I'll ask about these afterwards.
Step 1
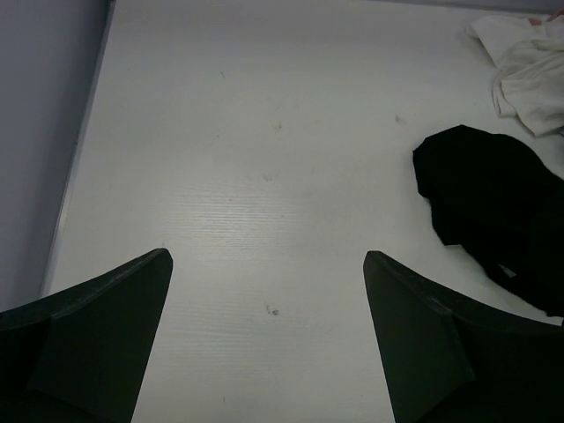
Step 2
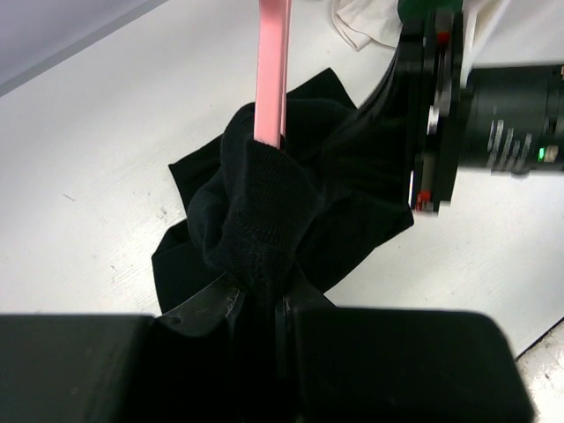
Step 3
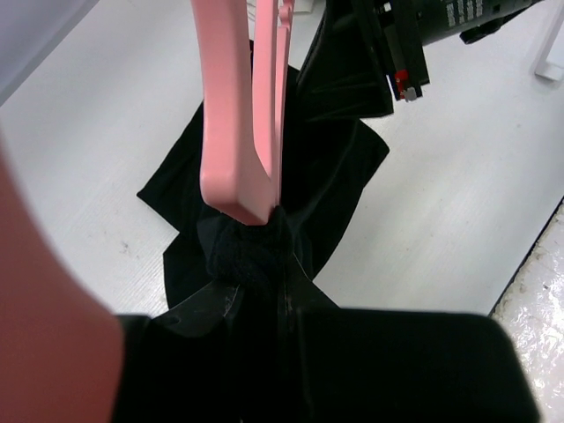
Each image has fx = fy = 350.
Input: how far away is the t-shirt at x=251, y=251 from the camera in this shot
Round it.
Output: 0.10 metres
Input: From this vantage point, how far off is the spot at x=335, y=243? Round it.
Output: 0.43 metres
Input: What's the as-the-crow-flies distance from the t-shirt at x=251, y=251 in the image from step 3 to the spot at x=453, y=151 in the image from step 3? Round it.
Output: 0.43 metres
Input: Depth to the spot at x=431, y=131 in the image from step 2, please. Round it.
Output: 0.17 metres
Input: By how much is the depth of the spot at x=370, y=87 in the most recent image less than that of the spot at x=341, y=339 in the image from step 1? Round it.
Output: 0.22 metres
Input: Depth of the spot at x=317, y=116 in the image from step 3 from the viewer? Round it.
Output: 0.25 metres
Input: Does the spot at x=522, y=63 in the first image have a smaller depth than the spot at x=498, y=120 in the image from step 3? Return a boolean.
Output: False
